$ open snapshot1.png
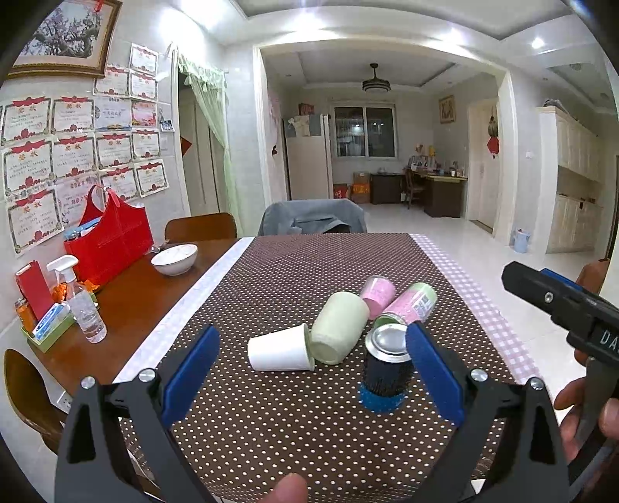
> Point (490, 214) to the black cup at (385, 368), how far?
412.7 cm
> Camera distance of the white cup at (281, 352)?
30.6 cm
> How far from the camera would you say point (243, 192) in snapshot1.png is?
243.2 cm
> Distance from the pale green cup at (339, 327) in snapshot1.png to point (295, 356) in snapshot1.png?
7.6 cm
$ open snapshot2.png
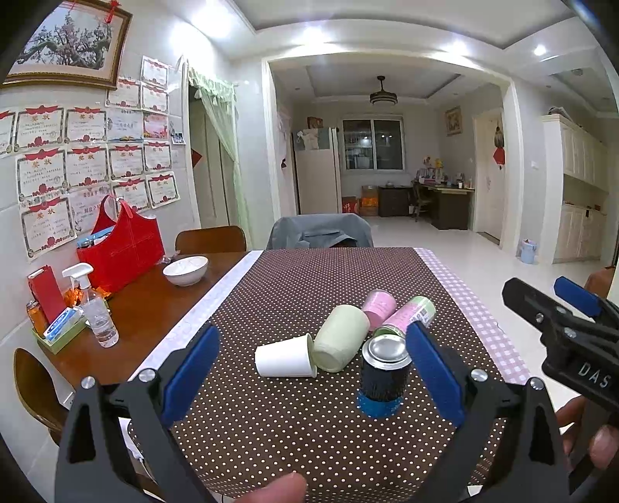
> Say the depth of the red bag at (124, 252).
73.9 cm
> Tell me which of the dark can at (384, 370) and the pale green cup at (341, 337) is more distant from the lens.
the pale green cup
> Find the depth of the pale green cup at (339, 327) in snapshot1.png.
33.3 cm
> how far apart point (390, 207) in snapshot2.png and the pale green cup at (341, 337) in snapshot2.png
477.8 cm
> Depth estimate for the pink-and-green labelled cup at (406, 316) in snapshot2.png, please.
37.7 cm
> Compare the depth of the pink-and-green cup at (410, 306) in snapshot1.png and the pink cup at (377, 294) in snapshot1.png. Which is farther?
the pink cup
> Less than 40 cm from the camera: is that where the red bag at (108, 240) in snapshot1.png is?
nope
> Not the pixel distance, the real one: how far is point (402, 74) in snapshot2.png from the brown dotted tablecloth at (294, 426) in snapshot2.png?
430.4 cm
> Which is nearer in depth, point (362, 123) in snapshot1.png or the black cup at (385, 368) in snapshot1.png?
the black cup at (385, 368) in snapshot1.png
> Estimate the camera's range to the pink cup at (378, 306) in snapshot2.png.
43.9 cm
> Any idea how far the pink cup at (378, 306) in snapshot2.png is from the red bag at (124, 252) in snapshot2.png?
93.5 cm
